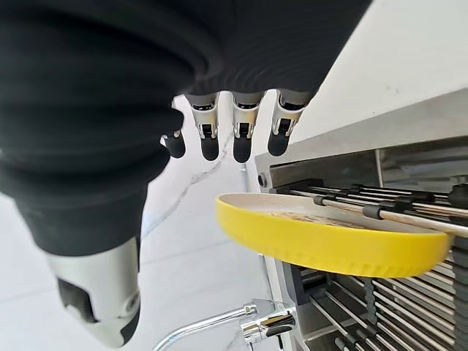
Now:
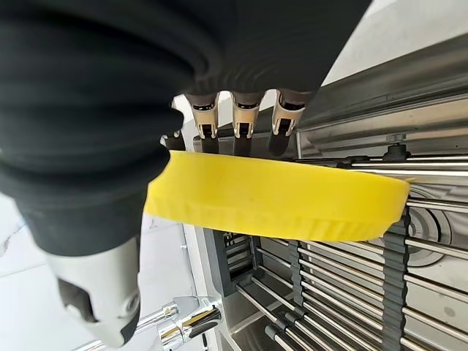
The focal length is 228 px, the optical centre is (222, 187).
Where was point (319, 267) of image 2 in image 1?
[392, 290]
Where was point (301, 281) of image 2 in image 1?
[375, 302]
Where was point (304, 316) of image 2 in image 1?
[376, 335]
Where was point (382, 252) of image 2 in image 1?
[452, 283]
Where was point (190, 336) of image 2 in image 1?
[267, 335]
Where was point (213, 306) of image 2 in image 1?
[288, 312]
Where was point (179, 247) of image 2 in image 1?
[257, 255]
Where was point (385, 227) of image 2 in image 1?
[432, 263]
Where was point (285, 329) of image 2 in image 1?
[355, 343]
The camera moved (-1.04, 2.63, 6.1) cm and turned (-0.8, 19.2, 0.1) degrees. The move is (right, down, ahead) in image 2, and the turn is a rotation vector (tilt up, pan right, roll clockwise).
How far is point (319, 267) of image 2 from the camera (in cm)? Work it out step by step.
In image 1: (392, 290)
Lens distortion: small
Without the rotation = (392, 290) rotated by (0.8, -19.2, -0.1) degrees = (294, 270)
Parallax in x = 294 - 319 = -25 px
Pixels from centre = 294 - 222 = 72 px
Depth = (focal length * move right - pixels from centre * move ahead) / parallax = (228 * (-1.04) - 72 * 6.1) / (-25) = (-237.12 - 439.2) / (-25) = -676.32 / (-25) = 27.1 cm
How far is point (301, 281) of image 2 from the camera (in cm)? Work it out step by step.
In image 1: (375, 302)
Lens distortion: small
Without the rotation = (375, 302) rotated by (0.8, -19.2, -0.1) degrees = (281, 282)
Parallax in x = 281 - 301 = -20 px
Pixels from centre = 281 - 222 = 59 px
Depth = (focal length * move right - pixels from centre * move ahead) / parallax = (228 * (-1.04) - 59 * 6.1) / (-20) = (-237.12 - 359.9) / (-20) = -597.02 / (-20) = 29.9 cm
